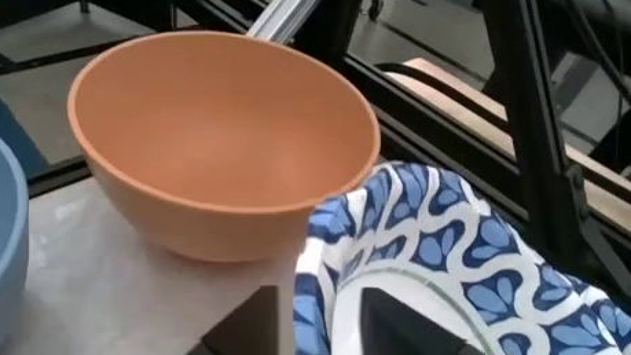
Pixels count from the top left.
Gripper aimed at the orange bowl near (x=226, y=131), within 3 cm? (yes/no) No
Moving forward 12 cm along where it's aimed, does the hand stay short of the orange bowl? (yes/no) Yes
